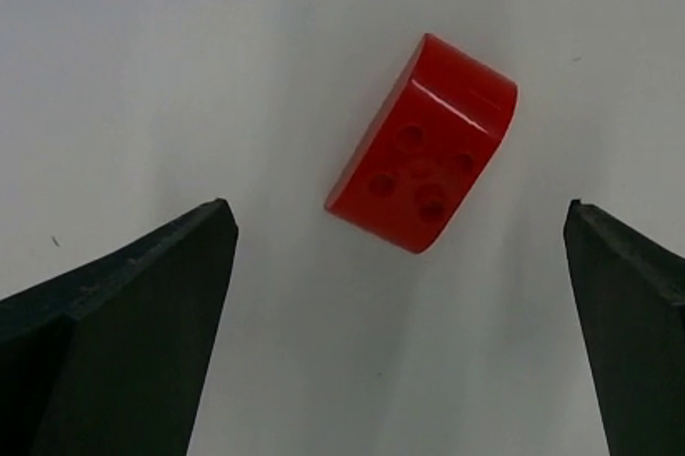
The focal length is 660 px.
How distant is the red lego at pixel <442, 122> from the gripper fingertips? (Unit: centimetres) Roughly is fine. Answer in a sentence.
From the fingertips, the distance to the red lego at pixel <442, 122> comes to 4 cm.
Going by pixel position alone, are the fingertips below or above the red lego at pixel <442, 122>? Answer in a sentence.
In the picture, the fingertips are below the red lego at pixel <442, 122>.
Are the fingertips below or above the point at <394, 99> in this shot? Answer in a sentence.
The fingertips appear below the point at <394, 99> in the shot.
